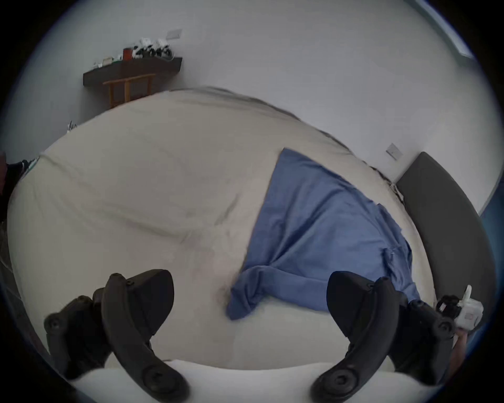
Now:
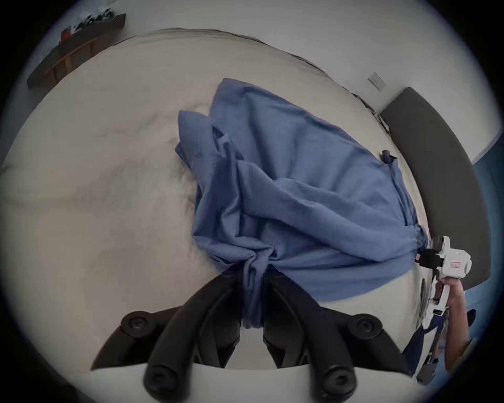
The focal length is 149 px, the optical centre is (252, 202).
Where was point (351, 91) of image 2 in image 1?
[370, 164]
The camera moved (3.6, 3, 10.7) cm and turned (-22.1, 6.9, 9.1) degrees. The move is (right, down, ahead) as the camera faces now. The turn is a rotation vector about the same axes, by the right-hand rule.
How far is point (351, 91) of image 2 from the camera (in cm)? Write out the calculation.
Match in image 1: (370, 164)
Lens distortion: too large to triangulate
Estimated depth ~ 79.7 cm
